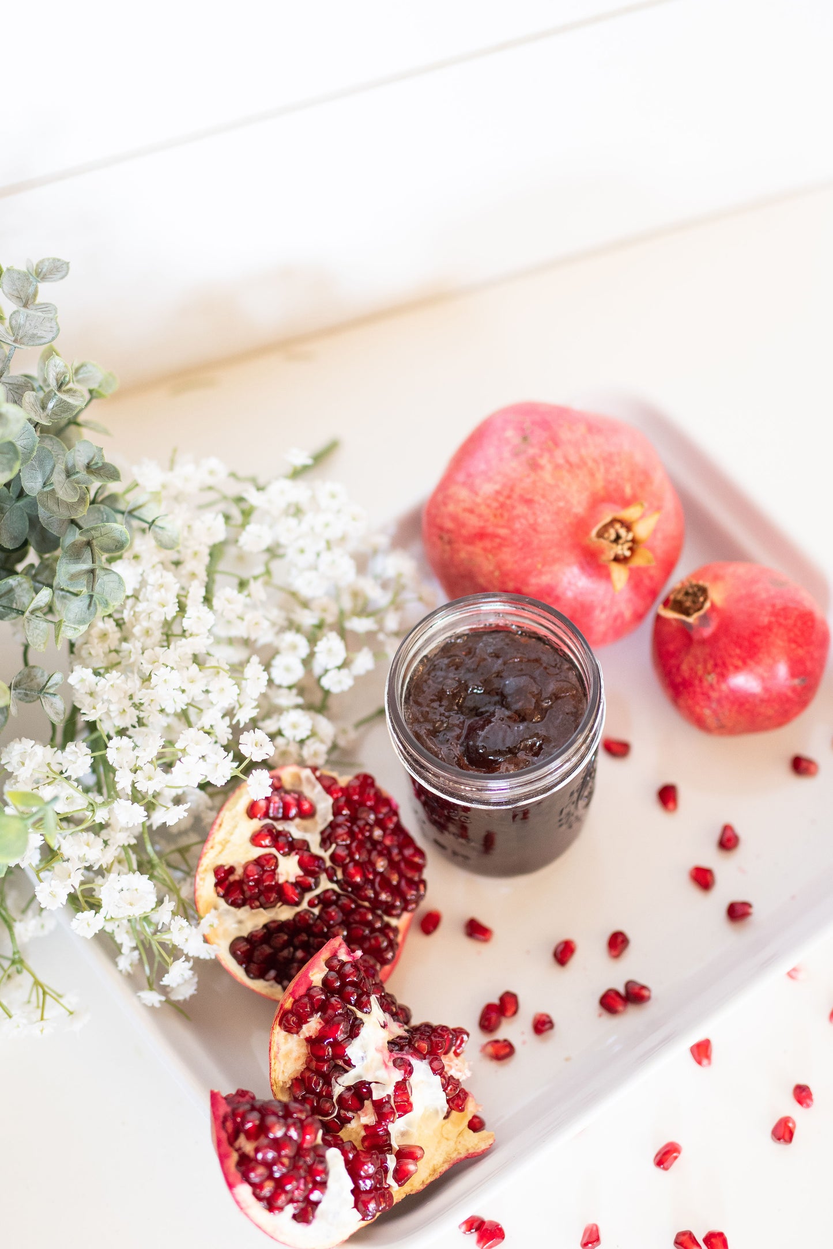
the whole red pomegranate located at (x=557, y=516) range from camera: 52.9 cm
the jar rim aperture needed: 7.2 cm
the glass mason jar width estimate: 6.9 cm
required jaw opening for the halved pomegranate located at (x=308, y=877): 7.9 cm
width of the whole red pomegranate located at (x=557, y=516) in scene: 9.2 cm
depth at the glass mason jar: 47.1 cm
